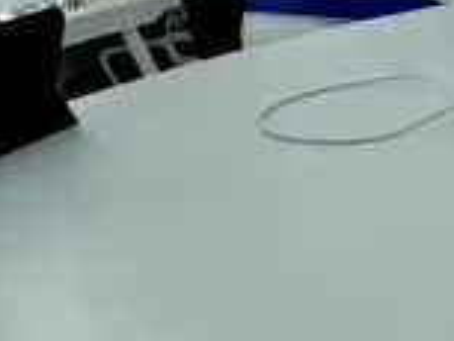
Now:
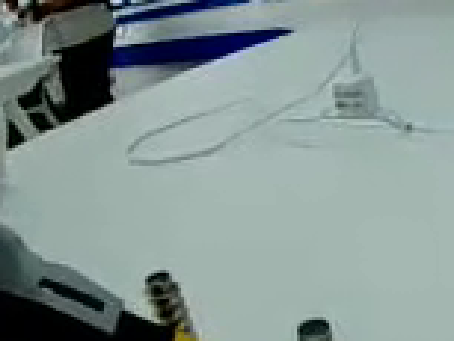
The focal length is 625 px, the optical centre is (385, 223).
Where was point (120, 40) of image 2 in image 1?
out of view
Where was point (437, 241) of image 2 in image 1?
out of view
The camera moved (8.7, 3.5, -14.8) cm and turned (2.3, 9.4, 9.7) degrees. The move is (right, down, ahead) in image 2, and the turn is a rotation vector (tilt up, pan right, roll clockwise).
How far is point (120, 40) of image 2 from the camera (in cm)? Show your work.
Same point in image 1: out of view, so can't triangulate
Depth ≈ 382.2 cm
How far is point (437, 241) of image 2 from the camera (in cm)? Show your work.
Same point in image 1: out of view, so can't triangulate
Depth ≈ 36.1 cm
